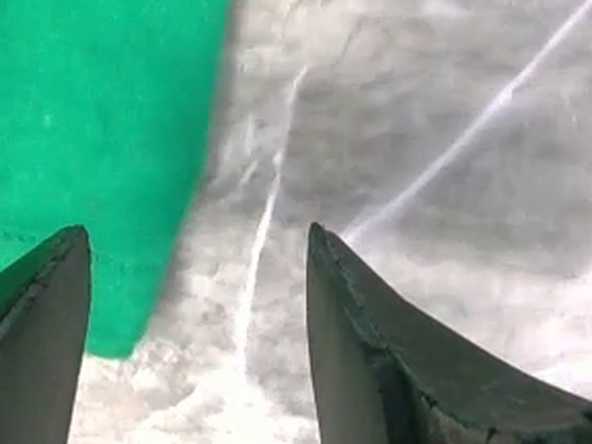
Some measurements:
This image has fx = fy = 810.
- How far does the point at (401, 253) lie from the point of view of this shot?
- 19.8 centimetres.
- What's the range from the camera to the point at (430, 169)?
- It's 18.6 centimetres away.
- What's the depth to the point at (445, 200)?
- I'd say 19.1 centimetres.
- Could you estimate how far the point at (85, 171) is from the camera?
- About 18.0 centimetres.
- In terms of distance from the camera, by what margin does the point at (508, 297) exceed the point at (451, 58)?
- Roughly 3.4 centimetres.
